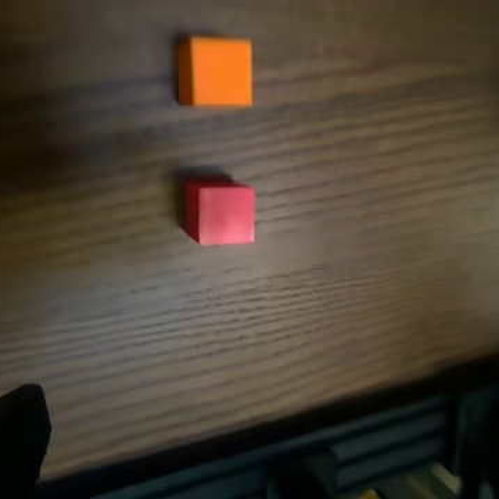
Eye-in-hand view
Q1. How far do I need to slide sideways to line up with the orange cube seen at (214, 57)?
A1. 2.6 centimeters left

Q2. How much must you move, and which ways, to put your fingers on the red cube seen at (219, 200)?
A2. 2.4 centimeters left, then 0.7 centimeters up, then 11.3 centimeters forward

Q3. how far is the orange cube seen at (214, 57) off the gripper line vertically in the hand cam
A3. 6.4 centimeters up

